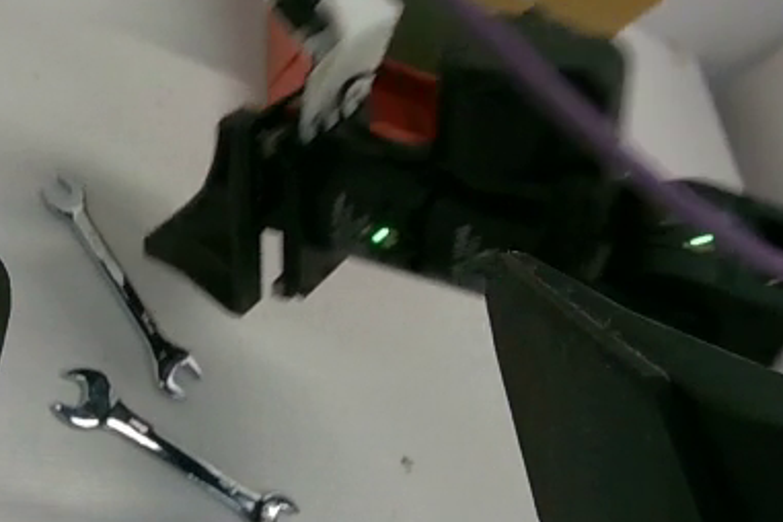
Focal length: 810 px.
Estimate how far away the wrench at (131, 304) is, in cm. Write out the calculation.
Real size ≈ 13.6 cm
Edges: (53, 181), (177, 375)
Apparent size = √((177 − 53)² + (375 − 181)²) = 230 px
Depth = focal length × real size ÷ apparent size = 810 × 13.6 ÷ 230 = 47.9 cm
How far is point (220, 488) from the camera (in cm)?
43.9
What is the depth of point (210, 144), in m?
0.557
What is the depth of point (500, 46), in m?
0.282
